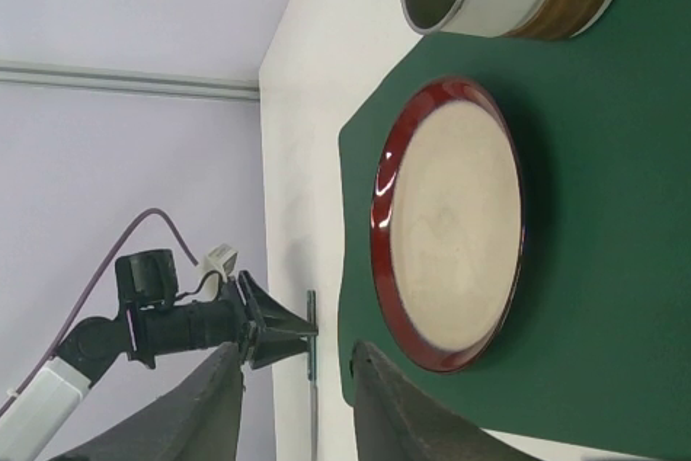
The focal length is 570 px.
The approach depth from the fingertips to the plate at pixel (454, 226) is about 20 centimeters.
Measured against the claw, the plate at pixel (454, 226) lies right.
